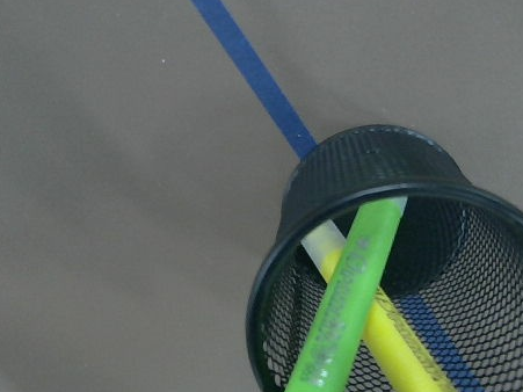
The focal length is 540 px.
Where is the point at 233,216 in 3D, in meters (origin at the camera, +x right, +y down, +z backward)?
(-0.012, 0.009, -0.244)

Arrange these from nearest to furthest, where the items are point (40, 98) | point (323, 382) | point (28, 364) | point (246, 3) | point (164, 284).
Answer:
point (323, 382)
point (246, 3)
point (40, 98)
point (164, 284)
point (28, 364)

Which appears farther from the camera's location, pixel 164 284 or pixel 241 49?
pixel 164 284

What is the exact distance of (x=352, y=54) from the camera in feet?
0.71

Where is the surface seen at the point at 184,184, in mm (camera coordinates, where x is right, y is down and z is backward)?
(-34, -5, -242)

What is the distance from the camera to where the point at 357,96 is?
22.2 cm

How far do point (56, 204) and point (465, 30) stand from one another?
0.19m

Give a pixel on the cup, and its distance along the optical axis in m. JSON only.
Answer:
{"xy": [358, 162], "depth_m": 0.174}

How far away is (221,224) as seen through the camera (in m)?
0.25

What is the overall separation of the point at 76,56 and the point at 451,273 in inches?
7.21

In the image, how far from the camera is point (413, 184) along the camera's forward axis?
139mm

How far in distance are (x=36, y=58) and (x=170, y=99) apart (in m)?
0.06

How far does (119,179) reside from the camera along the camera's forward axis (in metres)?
0.24

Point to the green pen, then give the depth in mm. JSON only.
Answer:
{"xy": [341, 329], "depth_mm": 145}

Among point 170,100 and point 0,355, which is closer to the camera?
point 170,100

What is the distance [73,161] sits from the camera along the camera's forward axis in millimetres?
244

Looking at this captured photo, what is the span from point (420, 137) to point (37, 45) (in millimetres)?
165

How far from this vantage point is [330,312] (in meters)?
0.15

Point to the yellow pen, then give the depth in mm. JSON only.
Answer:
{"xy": [415, 388], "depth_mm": 139}

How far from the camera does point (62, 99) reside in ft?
0.77
